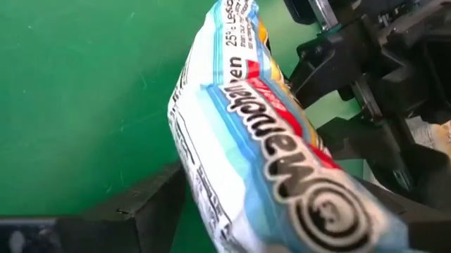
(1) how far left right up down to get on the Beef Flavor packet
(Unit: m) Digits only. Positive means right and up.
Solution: [-0.01, +0.04]
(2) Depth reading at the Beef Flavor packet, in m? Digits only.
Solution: 0.07
